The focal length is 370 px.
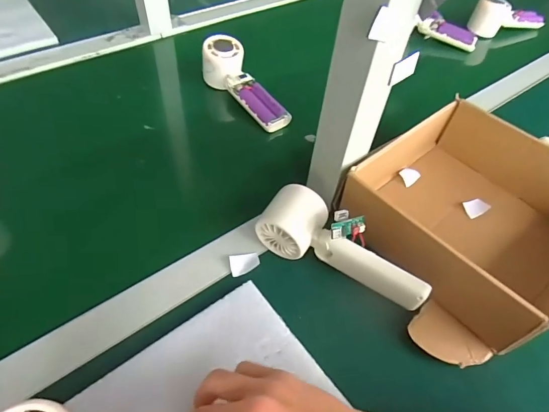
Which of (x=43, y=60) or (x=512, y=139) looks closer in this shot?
(x=512, y=139)

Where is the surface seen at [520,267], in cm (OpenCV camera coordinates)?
(25.3, 6.4, 38.4)

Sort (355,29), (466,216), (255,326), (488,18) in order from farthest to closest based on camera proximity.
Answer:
(488,18), (466,216), (255,326), (355,29)

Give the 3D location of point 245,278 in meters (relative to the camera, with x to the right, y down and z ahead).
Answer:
(-0.027, 0.068, 0.353)

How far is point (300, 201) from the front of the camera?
1.177 ft

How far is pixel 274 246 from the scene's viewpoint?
0.374 metres

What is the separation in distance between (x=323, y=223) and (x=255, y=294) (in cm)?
9.2

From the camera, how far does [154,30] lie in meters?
0.622

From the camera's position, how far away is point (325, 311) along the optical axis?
344 millimetres

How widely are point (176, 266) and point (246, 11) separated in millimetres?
541

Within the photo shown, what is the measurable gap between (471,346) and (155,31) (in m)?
0.632

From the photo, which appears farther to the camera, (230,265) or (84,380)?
(230,265)

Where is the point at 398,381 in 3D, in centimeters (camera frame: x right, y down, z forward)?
(10.5, 14.8, 31.5)

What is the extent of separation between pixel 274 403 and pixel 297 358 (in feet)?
0.324

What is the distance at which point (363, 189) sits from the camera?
35.1 centimetres

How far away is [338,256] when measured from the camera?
1.137 feet

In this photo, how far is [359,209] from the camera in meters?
0.366

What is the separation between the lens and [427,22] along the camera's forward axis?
68.1cm

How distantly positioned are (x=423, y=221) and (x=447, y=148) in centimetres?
12.1

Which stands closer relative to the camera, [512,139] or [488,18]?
[512,139]

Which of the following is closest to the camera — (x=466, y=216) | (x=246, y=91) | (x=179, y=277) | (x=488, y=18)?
(x=179, y=277)

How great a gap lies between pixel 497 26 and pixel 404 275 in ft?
2.063

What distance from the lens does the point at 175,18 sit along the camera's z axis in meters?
0.660
